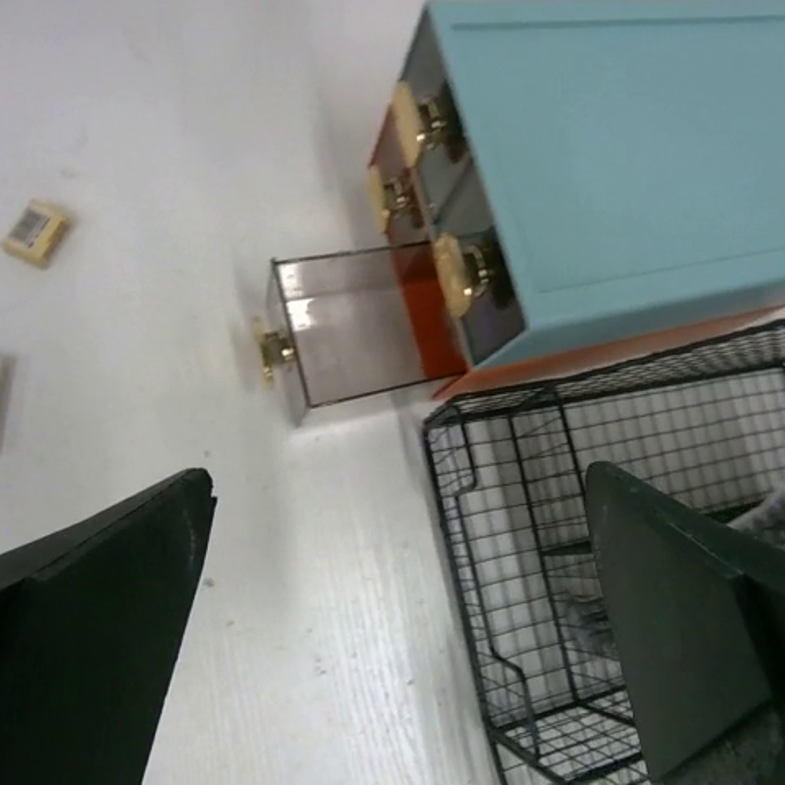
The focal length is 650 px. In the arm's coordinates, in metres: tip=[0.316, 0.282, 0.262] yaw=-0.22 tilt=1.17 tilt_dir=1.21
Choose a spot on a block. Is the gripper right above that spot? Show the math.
Block: at (35, 229)
Where the gripper would land: (286, 541)
Error right in the image ≈ -0.146 m
Error up in the image ≈ 0.164 m
Image right, in the arm's axes = (cos(yaw), sin(yaw)) = (cos(-0.22), sin(-0.22)) = (0.976, -0.218)
Image up, in the arm's axes = (-sin(yaw), cos(yaw)) = (0.218, 0.976)
Move = error right · image right + error up · image up = -0.146 · (0.976, -0.218) + 0.164 · (0.218, 0.976) = (-0.107, 0.192) m
Target = tip + move = (0.316, 0.282) + (-0.107, 0.192) = (0.209, 0.474) m
Length of the move = √((-0.107)² + 0.192²) = 0.220 m
Lined up (within 0.02 m)? 0.220 ≥ 0.02, so no
